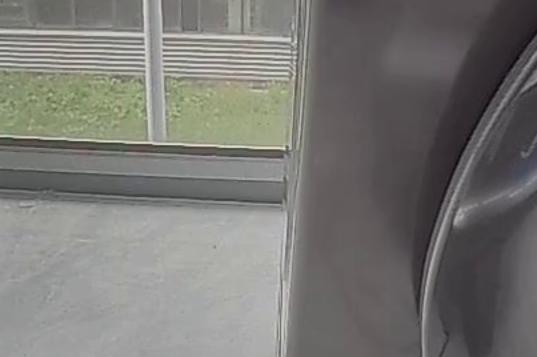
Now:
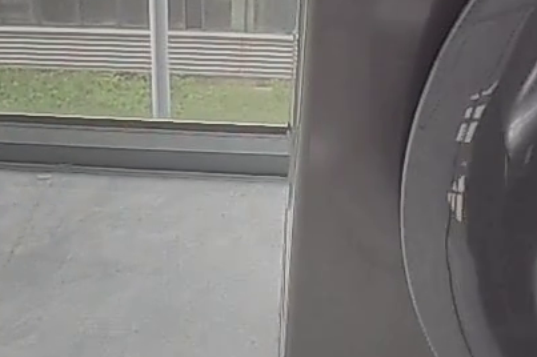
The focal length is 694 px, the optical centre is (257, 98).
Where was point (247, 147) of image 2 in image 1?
[242, 172]
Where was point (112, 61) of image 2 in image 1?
[106, 65]
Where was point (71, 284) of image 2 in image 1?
[54, 325]
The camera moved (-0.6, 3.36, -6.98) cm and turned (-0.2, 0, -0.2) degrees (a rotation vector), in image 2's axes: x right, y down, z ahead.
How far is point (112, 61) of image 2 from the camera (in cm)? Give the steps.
Match in image 1: (106, 65)
Lens distortion: small
With the camera's turn undone = (106, 65) rotated by (0.2, 0, 0.2) degrees = (106, 62)
Disparity in x = 106 - 112 = -6 px, too small to triangulate
Estimated depth ≈ 121.1 cm
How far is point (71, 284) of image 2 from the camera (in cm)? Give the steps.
Match in image 1: (54, 325)
Lens distortion: too large to triangulate
Estimated depth ≈ 94.3 cm
